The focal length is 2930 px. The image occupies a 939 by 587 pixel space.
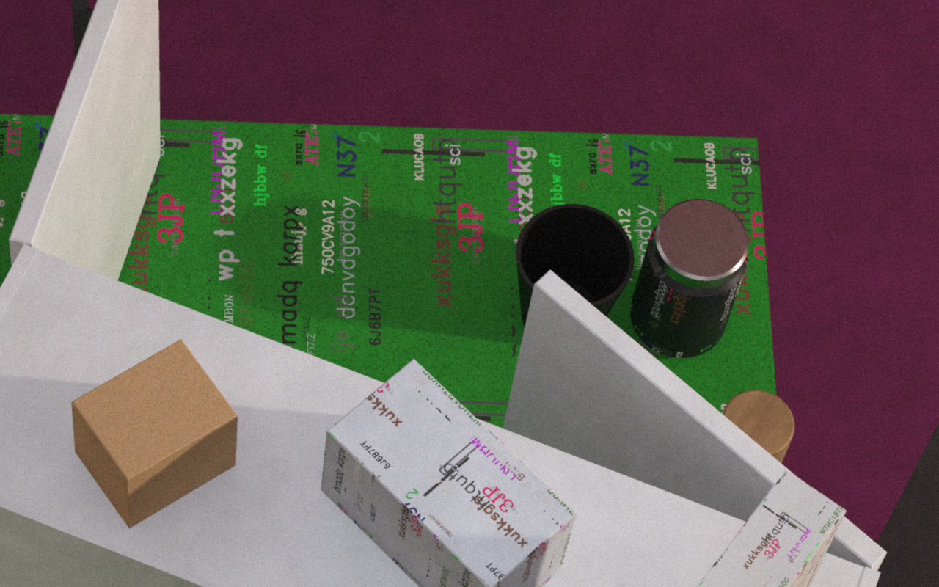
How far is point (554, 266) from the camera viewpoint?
2.069 meters

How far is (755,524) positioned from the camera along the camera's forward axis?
4.822 feet

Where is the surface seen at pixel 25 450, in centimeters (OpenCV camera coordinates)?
(-24.9, 8.8, 164.5)

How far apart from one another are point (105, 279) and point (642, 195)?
54.6 centimetres

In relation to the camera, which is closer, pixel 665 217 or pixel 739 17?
pixel 665 217

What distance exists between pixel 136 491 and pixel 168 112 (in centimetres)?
146.2

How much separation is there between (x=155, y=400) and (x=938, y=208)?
5.242 feet

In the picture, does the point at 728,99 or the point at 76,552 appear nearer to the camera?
the point at 76,552

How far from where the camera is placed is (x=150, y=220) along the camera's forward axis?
2.081 meters

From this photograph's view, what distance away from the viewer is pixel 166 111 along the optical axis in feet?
9.902

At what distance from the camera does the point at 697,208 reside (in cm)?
198.9

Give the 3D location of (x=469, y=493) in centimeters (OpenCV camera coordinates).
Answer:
(0.0, 10.7, 157.0)

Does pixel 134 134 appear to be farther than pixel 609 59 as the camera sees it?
No

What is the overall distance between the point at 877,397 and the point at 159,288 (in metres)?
1.081

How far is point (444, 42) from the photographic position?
3089mm

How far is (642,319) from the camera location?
6.700ft

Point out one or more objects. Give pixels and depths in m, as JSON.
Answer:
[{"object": "box", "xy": [442, 490], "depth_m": 1.570}, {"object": "cup", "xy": [575, 254], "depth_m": 2.058}]

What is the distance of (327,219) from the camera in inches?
82.45
